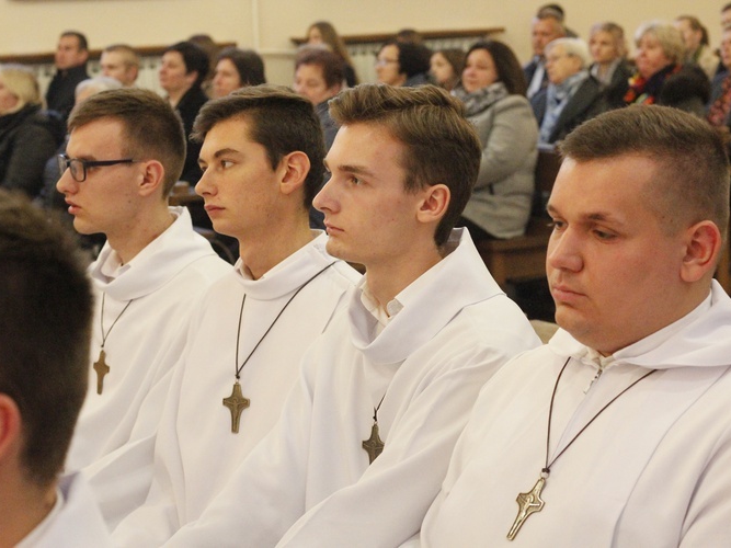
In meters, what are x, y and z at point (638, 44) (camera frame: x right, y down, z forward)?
(1.94, -1.63, 14.70)

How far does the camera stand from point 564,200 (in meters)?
3.87

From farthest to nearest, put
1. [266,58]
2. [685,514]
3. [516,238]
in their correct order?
1. [266,58]
2. [516,238]
3. [685,514]

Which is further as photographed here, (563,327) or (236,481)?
(236,481)

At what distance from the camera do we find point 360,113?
5135 millimetres

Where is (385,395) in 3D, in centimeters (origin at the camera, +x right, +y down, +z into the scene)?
(5, 28, 478)

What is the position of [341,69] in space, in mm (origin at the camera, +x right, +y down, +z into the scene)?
(-140, -1187, 12038)

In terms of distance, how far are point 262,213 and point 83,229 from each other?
44.1 inches

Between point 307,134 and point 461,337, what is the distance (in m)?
1.68

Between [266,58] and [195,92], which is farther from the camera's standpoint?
[266,58]

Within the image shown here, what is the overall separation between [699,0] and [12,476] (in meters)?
22.1

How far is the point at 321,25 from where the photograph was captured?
19.3m

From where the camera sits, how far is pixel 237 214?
5933 mm

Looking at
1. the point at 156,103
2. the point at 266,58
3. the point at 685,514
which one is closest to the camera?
the point at 685,514

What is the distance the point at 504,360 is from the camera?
4.58m

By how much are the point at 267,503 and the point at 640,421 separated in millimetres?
1445

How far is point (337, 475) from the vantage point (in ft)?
16.2

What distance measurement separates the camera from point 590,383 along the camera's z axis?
3976 millimetres

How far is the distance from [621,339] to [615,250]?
6.9 inches

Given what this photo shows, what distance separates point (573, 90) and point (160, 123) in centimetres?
822

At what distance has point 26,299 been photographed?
7.09 feet

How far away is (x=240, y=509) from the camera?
4862 millimetres
